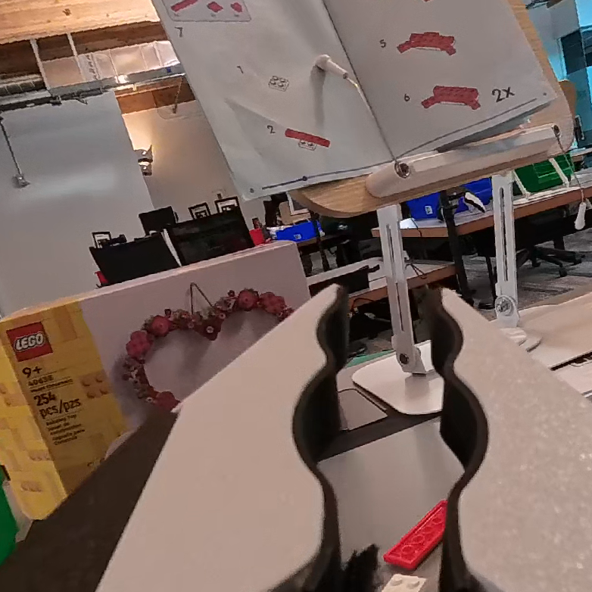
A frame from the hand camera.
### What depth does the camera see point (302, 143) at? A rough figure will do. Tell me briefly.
About 40 cm from the camera.

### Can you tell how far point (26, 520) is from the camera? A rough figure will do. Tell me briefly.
Approximately 45 cm.

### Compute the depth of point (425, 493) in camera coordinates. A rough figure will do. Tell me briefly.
31 cm.

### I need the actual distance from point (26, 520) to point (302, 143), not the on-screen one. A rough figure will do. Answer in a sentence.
The distance is about 32 cm.

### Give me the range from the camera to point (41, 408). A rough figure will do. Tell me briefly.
About 41 cm.

